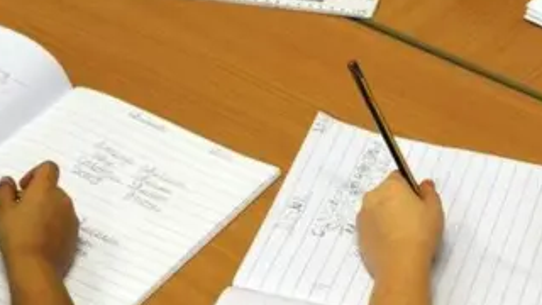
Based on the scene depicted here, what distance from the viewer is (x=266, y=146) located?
108 cm

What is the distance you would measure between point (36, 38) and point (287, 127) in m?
0.26

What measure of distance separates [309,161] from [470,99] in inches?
6.3

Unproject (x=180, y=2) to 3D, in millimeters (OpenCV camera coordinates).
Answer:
(-83, -137, 1245)

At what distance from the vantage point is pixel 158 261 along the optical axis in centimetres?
98

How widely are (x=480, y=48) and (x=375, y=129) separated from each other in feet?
0.51

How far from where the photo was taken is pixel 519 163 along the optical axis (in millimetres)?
1068

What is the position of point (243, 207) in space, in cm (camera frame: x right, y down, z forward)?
(-2, 4, 102)

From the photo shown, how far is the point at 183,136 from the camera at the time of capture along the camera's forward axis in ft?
3.58

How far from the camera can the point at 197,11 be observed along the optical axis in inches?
48.7

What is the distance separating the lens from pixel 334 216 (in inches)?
40.0

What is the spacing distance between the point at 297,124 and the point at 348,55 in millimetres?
108

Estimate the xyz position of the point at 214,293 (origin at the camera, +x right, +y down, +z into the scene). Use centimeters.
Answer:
(-4, 10, 95)

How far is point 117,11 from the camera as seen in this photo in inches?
48.9

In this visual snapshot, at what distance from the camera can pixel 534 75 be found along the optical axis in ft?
3.83

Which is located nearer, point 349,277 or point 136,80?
point 349,277

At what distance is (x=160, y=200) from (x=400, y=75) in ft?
0.84

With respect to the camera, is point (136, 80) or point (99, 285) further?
point (136, 80)

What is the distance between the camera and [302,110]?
3.68 ft

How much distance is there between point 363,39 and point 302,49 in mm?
57
